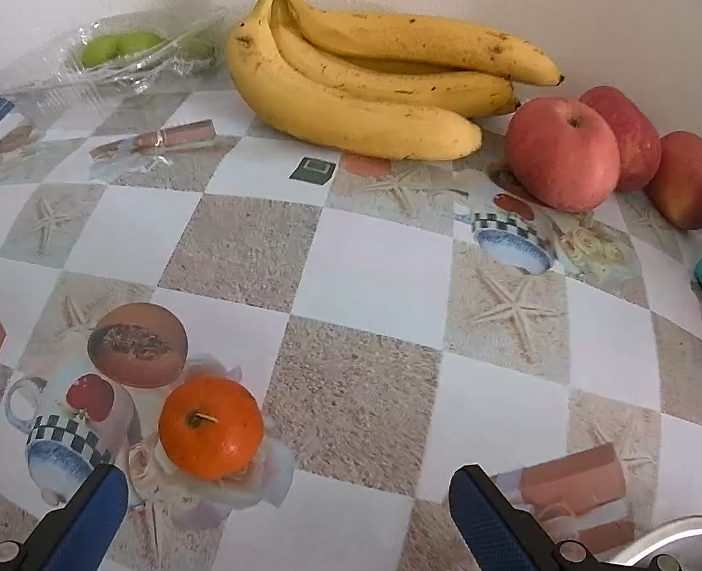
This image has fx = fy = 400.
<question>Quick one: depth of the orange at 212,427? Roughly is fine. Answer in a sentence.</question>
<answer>The distance from the camera to the orange at 212,427 comes out to 113 millimeters.</answer>
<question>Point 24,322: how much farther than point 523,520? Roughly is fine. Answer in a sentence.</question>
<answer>The difference in camera distance, point 24,322 minus point 523,520, is 81 millimeters.</answer>
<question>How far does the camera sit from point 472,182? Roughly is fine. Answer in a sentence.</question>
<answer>From the viewpoint of this photo, point 472,182 is 227 millimeters away.</answer>
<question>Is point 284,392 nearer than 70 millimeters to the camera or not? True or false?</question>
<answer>False.</answer>
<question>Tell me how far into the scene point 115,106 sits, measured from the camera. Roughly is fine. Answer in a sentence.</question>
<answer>The photo places point 115,106 at a depth of 271 millimeters.</answer>
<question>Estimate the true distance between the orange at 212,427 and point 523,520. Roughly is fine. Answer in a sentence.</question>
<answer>Between the orange at 212,427 and point 523,520, the distance is 95 millimeters.</answer>
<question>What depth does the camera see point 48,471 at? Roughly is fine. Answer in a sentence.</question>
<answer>In this image, the depth of point 48,471 is roughly 120 millimeters.</answer>
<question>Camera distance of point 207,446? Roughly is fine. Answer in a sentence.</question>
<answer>Point 207,446 sits 112 millimeters from the camera.</answer>
